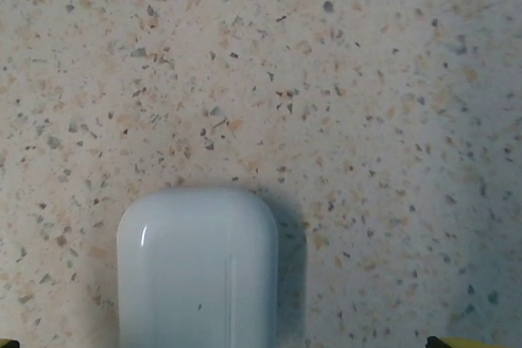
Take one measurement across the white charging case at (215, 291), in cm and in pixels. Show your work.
Physical size ≈ 4.4 cm
Edge pixels: (118, 291), (277, 291)
Apparent size = 277 - 118 = 159 px
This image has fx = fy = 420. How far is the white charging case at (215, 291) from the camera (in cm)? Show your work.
Distance from the camera = focal length × physical size / apparent size = 420 × 4.4 / 159 = 11.6 cm
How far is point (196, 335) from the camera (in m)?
0.111
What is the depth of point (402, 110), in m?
0.128
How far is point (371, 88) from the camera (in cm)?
12.6
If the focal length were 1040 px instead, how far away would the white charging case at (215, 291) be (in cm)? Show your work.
Distance from the camera = focal length × physical size / apparent size = 1040 × 4.4 / 159 = 28.8 cm
